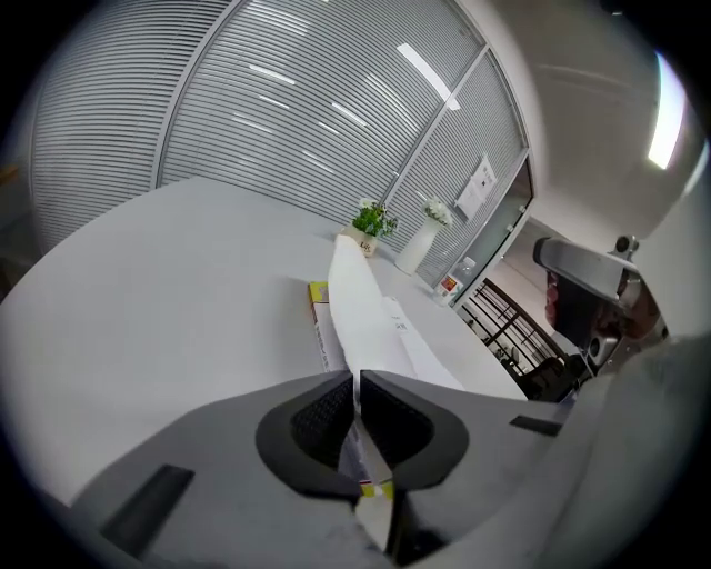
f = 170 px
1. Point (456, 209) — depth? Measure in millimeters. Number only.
1167
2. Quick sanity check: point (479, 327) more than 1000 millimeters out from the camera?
yes
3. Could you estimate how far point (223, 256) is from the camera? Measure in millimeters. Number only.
224
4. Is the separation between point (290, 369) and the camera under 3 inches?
no
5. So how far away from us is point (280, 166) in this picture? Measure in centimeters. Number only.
61.0
